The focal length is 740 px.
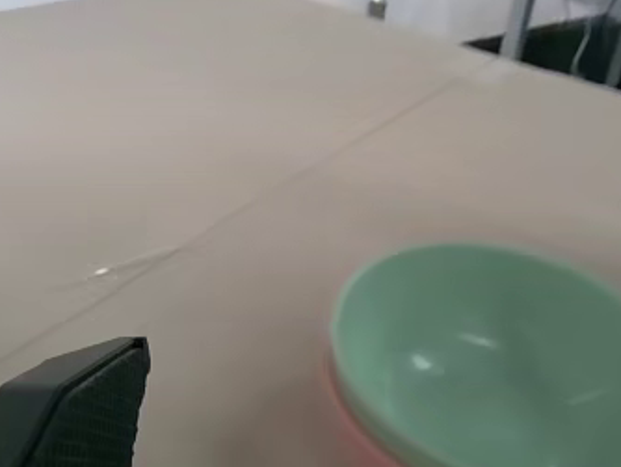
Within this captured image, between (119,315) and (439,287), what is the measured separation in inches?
6.14

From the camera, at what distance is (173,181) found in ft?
1.61

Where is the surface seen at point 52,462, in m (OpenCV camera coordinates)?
(-0.025, 0.022, 0.069)

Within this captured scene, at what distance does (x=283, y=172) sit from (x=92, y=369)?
17.34 inches

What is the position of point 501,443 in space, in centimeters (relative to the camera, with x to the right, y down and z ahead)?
(7.9, 8.7, 29.5)

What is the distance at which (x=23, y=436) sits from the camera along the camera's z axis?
68 millimetres

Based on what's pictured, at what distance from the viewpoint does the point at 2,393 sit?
0.08m

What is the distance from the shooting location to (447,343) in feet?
1.10

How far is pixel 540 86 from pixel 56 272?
0.56 metres

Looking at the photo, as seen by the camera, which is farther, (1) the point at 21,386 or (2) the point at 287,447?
(2) the point at 287,447

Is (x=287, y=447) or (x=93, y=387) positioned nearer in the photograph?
(x=93, y=387)

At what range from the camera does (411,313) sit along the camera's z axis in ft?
1.08

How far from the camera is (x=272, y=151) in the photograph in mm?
549

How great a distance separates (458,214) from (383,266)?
19.9cm

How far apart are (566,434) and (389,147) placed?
32.7 cm

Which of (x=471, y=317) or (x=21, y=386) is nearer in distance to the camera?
(x=21, y=386)

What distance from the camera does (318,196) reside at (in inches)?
19.47

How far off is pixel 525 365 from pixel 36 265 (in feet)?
0.83

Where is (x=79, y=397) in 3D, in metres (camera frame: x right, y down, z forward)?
(-0.024, 0.017, 0.077)

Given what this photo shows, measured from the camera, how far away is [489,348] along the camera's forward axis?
330 millimetres

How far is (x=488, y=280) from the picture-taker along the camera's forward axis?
1.073 feet
